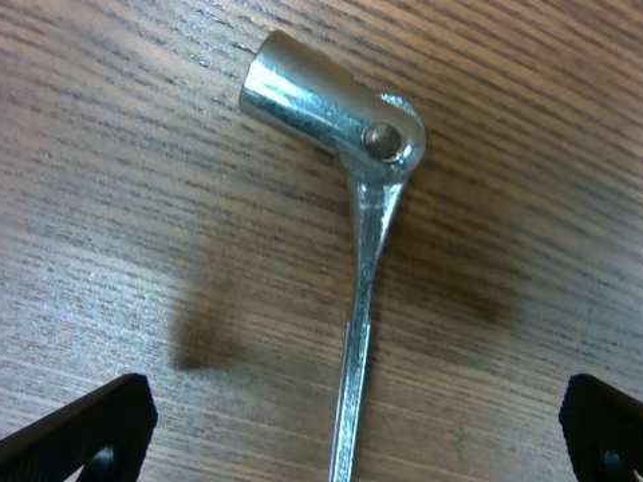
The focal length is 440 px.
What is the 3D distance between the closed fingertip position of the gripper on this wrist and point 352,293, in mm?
23

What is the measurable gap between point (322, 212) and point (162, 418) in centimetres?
6.9

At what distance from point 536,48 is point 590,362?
0.079 m

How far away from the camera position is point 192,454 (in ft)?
0.392

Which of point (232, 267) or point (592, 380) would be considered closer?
point (592, 380)

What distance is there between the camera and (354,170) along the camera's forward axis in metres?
0.089

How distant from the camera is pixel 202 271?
0.341 feet

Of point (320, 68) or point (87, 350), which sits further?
point (87, 350)

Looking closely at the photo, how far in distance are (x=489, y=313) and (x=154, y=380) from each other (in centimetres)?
8.6

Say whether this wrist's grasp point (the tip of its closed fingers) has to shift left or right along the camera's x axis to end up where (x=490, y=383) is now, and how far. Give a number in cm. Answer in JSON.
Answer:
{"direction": "right", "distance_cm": 3.6}

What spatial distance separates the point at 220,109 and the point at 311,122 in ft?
0.069

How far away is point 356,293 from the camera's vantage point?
4.05 inches

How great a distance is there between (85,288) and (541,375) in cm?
11.5

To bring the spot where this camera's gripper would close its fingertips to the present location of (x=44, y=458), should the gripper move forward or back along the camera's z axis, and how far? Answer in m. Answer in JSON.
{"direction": "back", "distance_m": 0.027}

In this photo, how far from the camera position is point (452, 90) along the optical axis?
0.090m

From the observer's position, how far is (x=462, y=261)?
0.100 meters

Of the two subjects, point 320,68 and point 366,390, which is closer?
point 320,68

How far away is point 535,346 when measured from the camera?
10.6 centimetres

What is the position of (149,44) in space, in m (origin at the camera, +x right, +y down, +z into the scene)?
(-0.034, -0.039, 0.090)

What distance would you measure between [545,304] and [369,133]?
0.203ft

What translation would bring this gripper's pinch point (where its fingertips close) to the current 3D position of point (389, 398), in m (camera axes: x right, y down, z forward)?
(0.010, 0.007, 0.017)

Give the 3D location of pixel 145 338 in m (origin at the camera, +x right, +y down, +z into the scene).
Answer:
(-0.043, 0.024, 0.110)

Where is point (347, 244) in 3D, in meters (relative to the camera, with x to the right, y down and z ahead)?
(0.006, 0.001, 0.100)

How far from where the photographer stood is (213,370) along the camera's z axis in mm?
112

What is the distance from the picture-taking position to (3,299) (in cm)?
10.9
